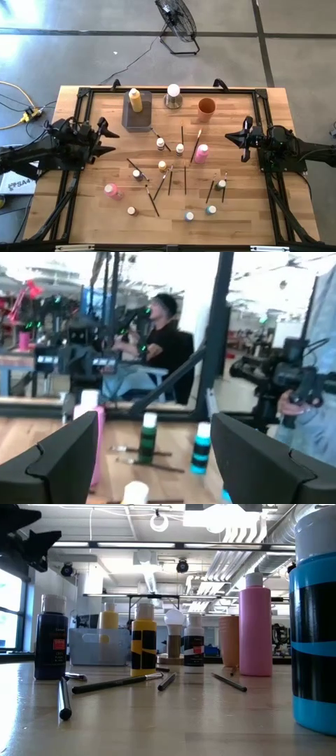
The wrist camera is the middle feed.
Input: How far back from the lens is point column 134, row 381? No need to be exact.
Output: The camera sees point column 134, row 381 at a depth of 93 inches.
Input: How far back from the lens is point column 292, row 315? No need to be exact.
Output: The camera sees point column 292, row 315 at a depth of 201 inches.
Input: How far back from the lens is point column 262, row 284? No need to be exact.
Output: The camera sees point column 262, row 284 at a depth of 192 inches.
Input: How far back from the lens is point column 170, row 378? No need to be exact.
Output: The camera sees point column 170, row 378 at a depth of 31 inches.
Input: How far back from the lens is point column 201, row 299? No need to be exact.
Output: The camera sees point column 201, row 299 at a depth of 154 inches.
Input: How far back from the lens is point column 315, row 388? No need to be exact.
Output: The camera sees point column 315, row 388 at a depth of 30 inches.
